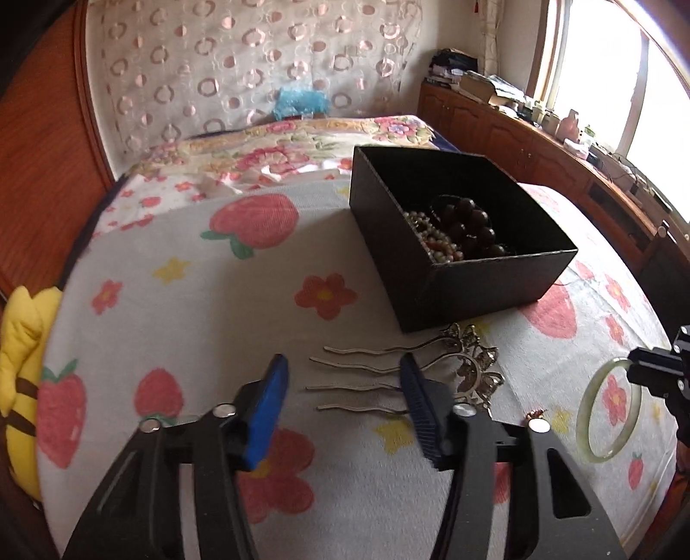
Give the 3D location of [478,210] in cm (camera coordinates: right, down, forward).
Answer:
(9.2, -5.6, 15.9)

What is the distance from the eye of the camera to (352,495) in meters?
0.092

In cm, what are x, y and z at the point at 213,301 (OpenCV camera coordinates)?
(-8.1, 0.5, 14.9)

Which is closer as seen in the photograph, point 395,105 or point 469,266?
point 469,266

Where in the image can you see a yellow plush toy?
[26, 366]

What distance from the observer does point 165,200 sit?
0.629 meters

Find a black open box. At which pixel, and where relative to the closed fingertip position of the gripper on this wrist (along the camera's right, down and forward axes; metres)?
(457, 276), offset (0.049, -0.042, -0.023)

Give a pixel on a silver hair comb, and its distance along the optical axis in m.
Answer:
(468, 355), 0.126 m

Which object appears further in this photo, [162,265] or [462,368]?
[162,265]

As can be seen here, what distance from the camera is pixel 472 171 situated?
0.197m

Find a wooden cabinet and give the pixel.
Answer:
[561, 160]

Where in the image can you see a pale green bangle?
(604, 414)

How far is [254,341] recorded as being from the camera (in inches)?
5.35

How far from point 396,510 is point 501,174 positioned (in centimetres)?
24.3

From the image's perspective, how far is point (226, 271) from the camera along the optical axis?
16.5cm

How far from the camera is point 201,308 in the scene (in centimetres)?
14.6

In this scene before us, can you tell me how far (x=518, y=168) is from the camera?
111.8 cm

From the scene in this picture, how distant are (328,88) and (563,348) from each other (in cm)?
201.7

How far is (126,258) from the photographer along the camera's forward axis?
0.168 metres

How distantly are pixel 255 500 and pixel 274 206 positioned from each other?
20.9 cm

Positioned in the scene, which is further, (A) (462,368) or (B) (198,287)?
(B) (198,287)

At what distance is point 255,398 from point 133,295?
14.1 centimetres

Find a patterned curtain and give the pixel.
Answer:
(242,73)
